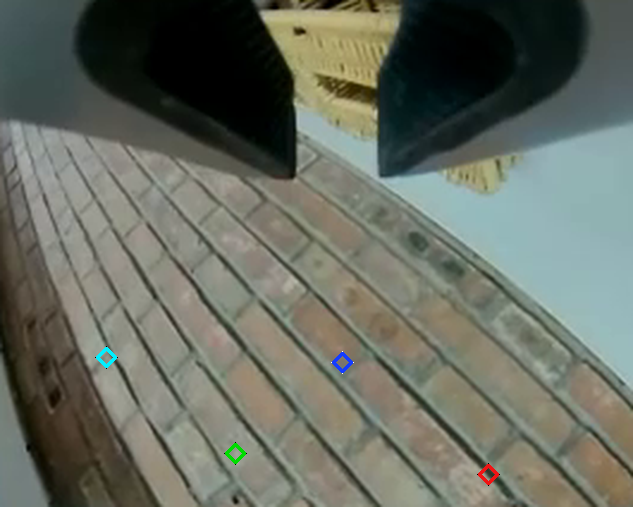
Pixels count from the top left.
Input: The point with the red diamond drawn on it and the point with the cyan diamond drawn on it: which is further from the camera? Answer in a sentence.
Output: Out of the point with the red diamond drawn on it and the point with the cyan diamond drawn on it, the one further from the camera is the point with the cyan diamond drawn on it.
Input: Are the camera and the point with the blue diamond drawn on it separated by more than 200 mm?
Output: yes
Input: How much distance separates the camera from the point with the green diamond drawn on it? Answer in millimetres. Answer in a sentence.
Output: In this image, the depth of the point with the green diamond drawn on it is roughly 393 mm.
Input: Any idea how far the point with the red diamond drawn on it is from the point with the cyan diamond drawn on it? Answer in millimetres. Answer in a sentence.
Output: distance from the point with the red diamond drawn on it to the point with the cyan diamond drawn on it is roughly 570 mm
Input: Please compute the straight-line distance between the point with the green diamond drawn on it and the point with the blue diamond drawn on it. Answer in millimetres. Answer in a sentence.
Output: In the real scene, the point with the green diamond drawn on it and the point with the blue diamond drawn on it are separated by 177 mm, point to point.
